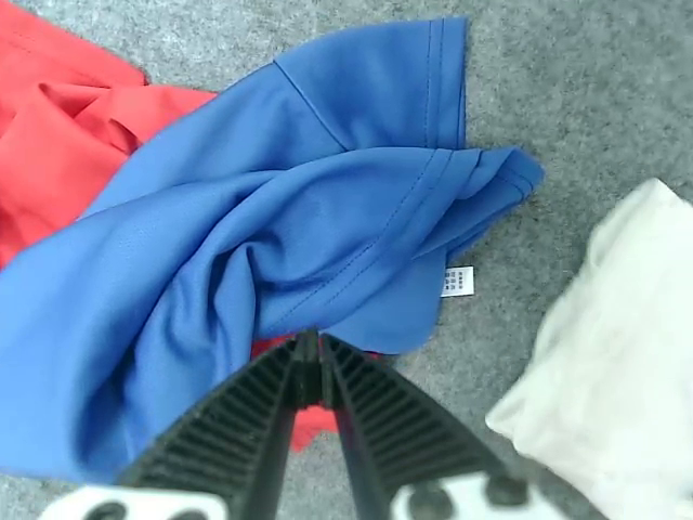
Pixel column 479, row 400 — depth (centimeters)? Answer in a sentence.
Pixel column 479, row 400 sits 26.4 centimeters from the camera.
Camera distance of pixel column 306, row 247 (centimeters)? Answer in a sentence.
From the viewpoint of this photo, pixel column 306, row 247 is 20.8 centimeters away.
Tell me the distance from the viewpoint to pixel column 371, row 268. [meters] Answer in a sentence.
Relative to the camera, pixel column 371, row 268 sits at a depth of 0.210 meters.
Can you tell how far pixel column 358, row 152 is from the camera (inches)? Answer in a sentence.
In camera coordinates, pixel column 358, row 152 has a depth of 7.9 inches.
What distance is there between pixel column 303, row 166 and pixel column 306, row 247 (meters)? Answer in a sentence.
The actual distance between pixel column 303, row 166 and pixel column 306, row 247 is close to 0.034 meters.
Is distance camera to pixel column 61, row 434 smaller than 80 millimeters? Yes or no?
no
